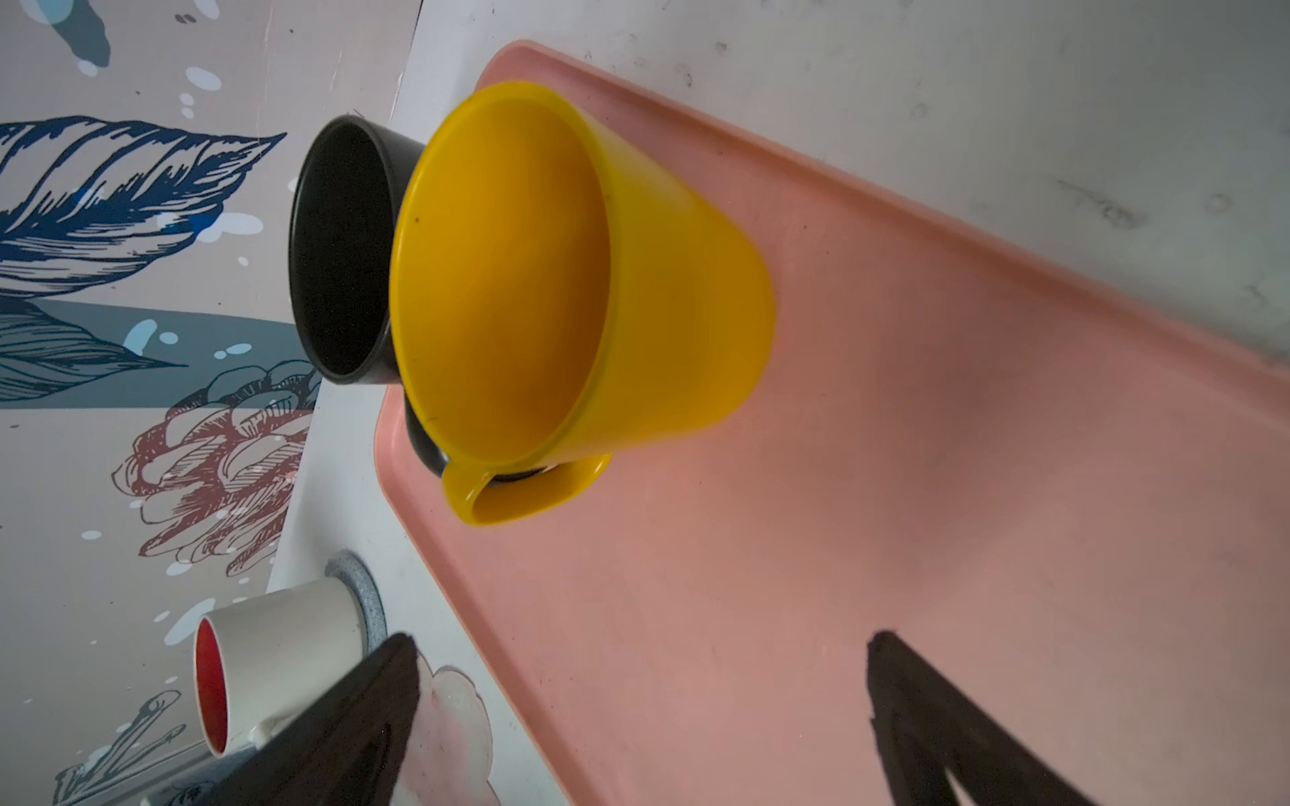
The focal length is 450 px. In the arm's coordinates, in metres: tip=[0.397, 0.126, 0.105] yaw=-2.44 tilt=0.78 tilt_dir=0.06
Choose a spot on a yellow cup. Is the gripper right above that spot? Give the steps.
Yellow cup: at (504, 309)
Spot straight below the gripper: (788, 538)
Offset right in the image: about -0.070 m
Offset up in the image: about 0.076 m
Image right, in the arm's axes = (cos(yaw), sin(yaw)) = (cos(-2.44), sin(-2.44)) = (-0.764, -0.645)
Image up, in the arm's axes = (-sin(yaw), cos(yaw)) = (0.645, -0.764)
Move = offset right * image right + offset up * image up = -0.070 * (-0.764, -0.645) + 0.076 * (0.645, -0.764) = (0.103, -0.013) m
Goal = tip + move = (0.397, 0.126) + (0.103, -0.013) = (0.500, 0.113) m
Distance to move = sqrt(0.103^2 + (-0.013)^2) = 0.104 m
Lined up (within 0.02 m)? 0.104 >= 0.02, so no
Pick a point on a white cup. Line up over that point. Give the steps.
White cup: at (275, 647)
Spot straight below the gripper: (788, 538)
Offset right in the image: about -0.311 m
Offset up in the image: about -0.109 m
Image right, in the arm's axes = (cos(yaw), sin(yaw)) = (cos(-2.44), sin(-2.44)) = (-0.764, -0.645)
Image up, in the arm's axes = (-sin(yaw), cos(yaw)) = (0.645, -0.764)
Move = offset right * image right + offset up * image up = -0.311 * (-0.764, -0.645) + (-0.109) * (0.645, -0.764) = (0.167, 0.284) m
Goal = tip + move = (0.397, 0.126) + (0.167, 0.284) = (0.564, 0.410) m
Distance to move = sqrt(0.167^2 + 0.284^2) = 0.329 m
Lined up before the move (within 0.02 m)? 0.329 >= 0.02, so no
